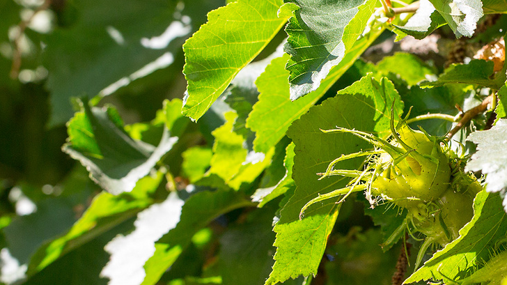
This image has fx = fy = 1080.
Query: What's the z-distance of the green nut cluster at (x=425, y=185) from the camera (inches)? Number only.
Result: 11.6
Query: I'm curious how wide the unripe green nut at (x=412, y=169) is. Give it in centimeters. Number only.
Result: 2.2
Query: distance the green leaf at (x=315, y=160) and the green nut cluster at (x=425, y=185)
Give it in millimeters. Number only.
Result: 36
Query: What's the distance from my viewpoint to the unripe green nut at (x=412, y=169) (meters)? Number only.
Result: 0.295
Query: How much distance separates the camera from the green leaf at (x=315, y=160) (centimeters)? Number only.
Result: 31.4
